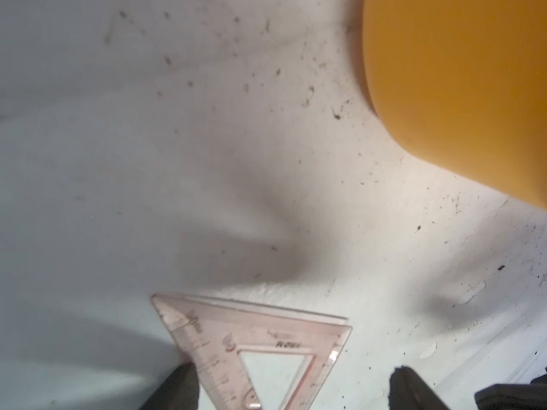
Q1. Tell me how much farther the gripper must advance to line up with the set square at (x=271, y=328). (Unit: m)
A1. 0.017 metres

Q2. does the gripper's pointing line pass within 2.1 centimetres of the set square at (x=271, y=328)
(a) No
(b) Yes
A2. (b)

